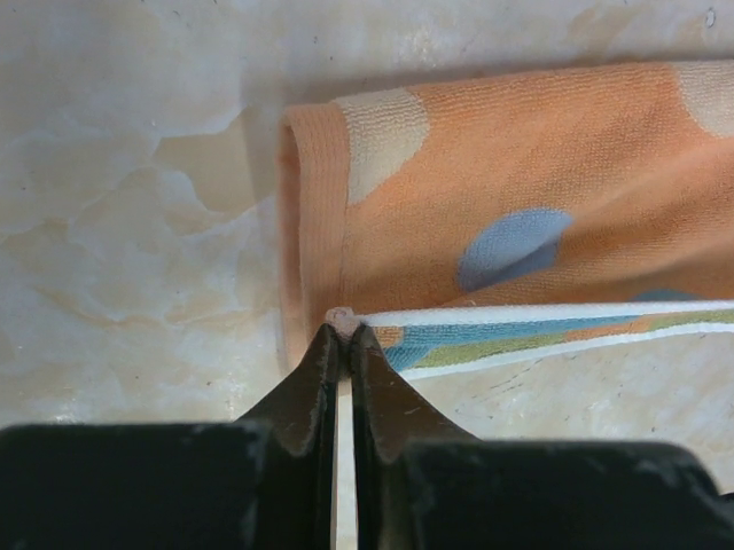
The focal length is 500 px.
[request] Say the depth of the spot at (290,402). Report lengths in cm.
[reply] 8.8 centimetres
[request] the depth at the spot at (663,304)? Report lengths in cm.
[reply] 20.4 centimetres
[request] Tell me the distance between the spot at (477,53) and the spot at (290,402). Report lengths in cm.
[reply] 11.9 centimetres
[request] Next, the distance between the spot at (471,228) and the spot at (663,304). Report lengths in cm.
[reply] 9.4 centimetres
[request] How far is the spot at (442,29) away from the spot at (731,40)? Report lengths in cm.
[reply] 11.0 centimetres
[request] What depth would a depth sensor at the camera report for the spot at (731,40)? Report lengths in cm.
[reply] 17.6 centimetres
